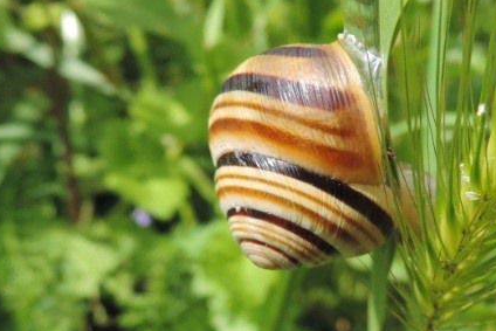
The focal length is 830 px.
open gripper how much for the striped snail shell at (302, 157)?

1.9 cm

